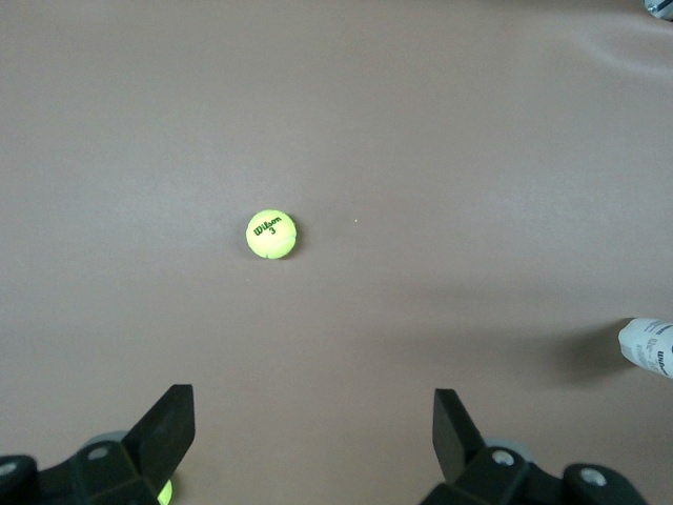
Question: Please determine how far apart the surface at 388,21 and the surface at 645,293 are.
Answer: 565 millimetres.

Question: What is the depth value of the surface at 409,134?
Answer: 606 millimetres.

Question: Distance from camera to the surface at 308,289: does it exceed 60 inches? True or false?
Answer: False.

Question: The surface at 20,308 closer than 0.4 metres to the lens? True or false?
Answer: False.

